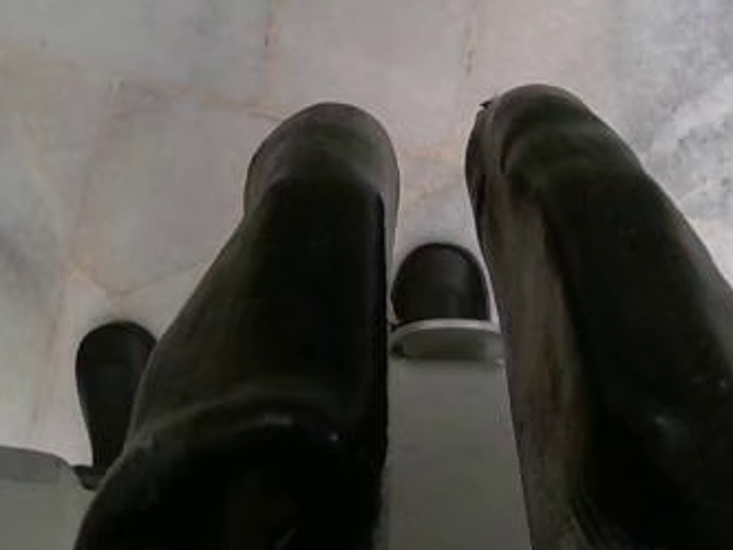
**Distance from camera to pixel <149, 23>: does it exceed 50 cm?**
yes

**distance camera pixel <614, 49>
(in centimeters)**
Roughly 63.1 cm from the viewpoint.

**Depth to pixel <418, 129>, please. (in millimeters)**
It's roughly 650 mm from the lens.

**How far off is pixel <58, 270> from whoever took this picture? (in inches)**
27.0 in.

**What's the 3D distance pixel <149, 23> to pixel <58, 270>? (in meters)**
Roughly 0.199 m.

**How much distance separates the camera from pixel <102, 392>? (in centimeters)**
67.4 cm.

